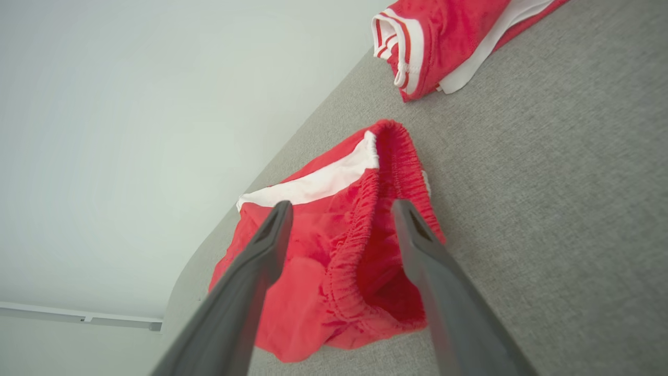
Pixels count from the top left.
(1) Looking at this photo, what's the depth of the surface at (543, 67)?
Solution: 14.7 centimetres
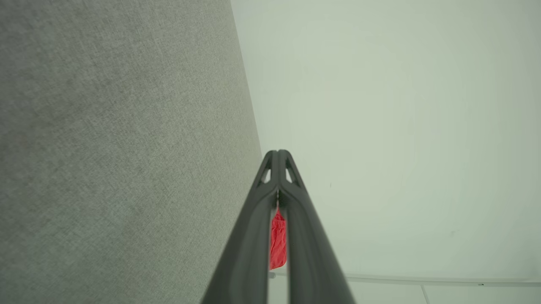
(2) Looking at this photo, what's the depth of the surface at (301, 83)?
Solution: 56.1 centimetres
